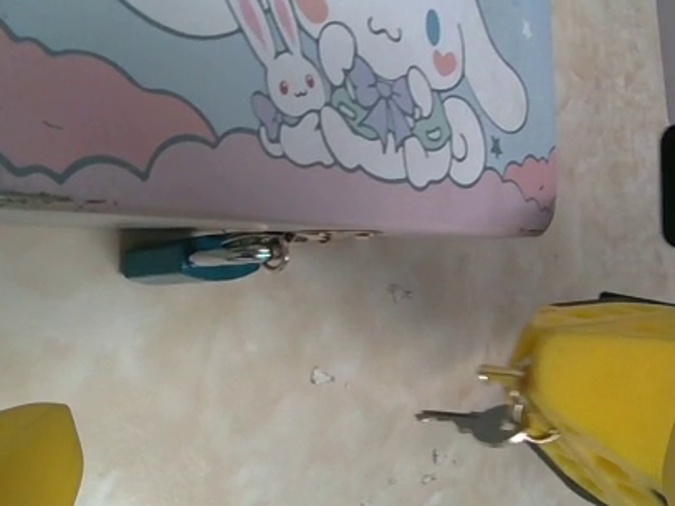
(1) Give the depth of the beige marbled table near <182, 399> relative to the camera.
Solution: 18.1 cm
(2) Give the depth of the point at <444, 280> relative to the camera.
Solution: 28.1 cm
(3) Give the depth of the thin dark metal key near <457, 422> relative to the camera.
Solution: 27.2 cm
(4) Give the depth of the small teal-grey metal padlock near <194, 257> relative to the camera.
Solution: 15.3 cm
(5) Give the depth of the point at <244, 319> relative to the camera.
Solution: 19.7 cm
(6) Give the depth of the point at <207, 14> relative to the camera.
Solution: 9.5 cm
